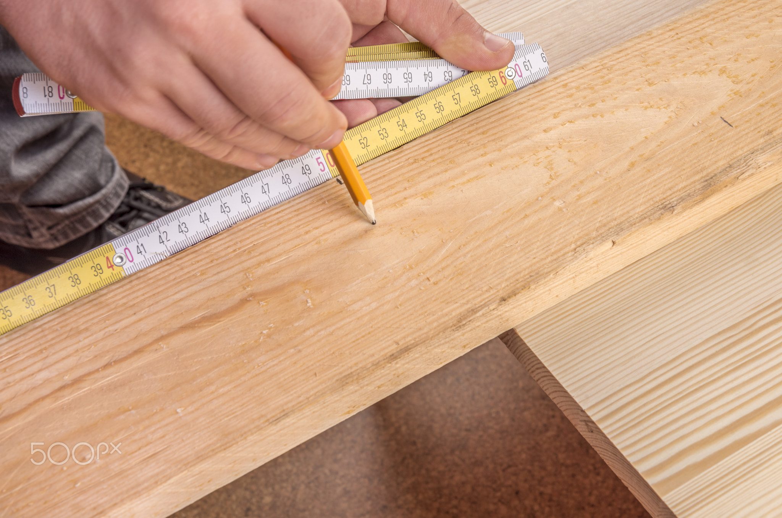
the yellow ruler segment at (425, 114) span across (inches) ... 0.7
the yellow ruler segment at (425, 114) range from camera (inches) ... 11.4
